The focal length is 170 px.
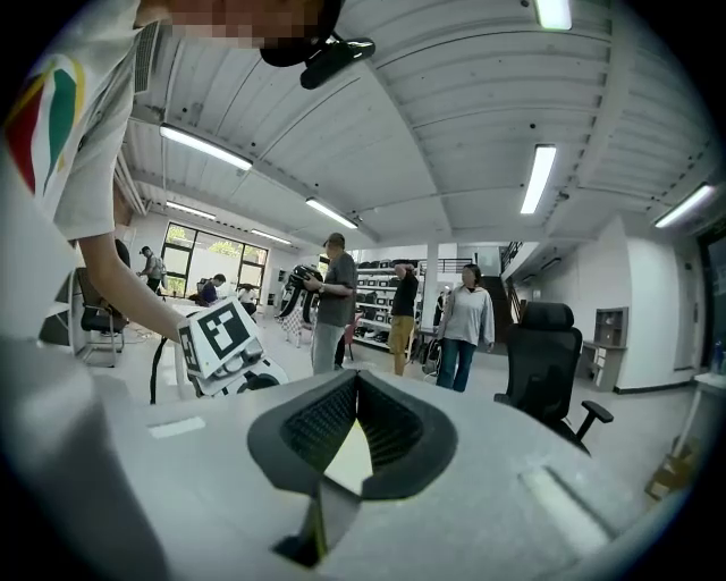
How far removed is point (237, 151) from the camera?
1.660 meters

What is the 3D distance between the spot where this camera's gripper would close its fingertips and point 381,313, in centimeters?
363.9

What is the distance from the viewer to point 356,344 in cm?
367.3

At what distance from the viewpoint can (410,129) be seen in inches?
49.25

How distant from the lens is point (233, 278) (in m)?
4.810

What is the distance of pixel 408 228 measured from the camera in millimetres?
3638

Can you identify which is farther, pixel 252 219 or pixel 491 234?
pixel 252 219

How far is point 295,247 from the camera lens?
5.290 m

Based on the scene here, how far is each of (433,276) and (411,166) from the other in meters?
2.290

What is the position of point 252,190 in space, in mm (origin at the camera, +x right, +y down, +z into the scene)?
(-1996, -1792, 2643)

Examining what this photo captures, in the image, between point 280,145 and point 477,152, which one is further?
point 280,145

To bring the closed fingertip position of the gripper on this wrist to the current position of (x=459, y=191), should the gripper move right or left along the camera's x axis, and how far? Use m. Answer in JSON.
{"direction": "right", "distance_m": 1.424}

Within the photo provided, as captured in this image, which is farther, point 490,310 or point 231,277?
point 231,277

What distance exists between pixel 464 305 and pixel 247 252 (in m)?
5.872

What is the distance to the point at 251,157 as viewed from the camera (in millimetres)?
1802

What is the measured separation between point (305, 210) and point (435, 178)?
2550 mm

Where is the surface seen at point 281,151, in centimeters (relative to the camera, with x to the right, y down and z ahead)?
(-101.8, -176.6, 179.1)

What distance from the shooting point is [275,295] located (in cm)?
521.3

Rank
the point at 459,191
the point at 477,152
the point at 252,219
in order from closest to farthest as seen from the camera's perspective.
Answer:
the point at 477,152 < the point at 459,191 < the point at 252,219

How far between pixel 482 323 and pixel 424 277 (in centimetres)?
209.1

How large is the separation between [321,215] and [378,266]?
5.565ft

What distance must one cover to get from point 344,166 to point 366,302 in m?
2.767

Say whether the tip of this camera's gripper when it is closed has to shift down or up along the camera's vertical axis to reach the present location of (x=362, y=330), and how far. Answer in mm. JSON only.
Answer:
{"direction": "down", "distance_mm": 990}

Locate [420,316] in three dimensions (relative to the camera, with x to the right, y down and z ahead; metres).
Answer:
(1.288, 0.634, 3.504)

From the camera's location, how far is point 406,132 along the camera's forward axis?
123.8 centimetres

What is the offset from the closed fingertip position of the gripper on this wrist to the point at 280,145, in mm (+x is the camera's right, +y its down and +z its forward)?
(-986, -1823, 1582)

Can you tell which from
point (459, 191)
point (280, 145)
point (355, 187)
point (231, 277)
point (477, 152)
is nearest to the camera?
point (477, 152)
